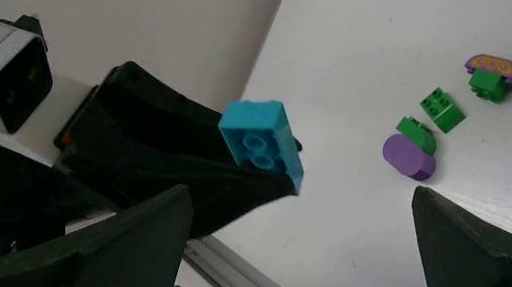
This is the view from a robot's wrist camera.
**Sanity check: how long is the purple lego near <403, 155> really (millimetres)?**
Probably 70 millimetres.

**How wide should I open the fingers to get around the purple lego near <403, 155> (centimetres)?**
Something like 3.6 centimetres.

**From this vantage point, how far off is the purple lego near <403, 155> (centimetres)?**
I'd estimate 48.2 centimetres.

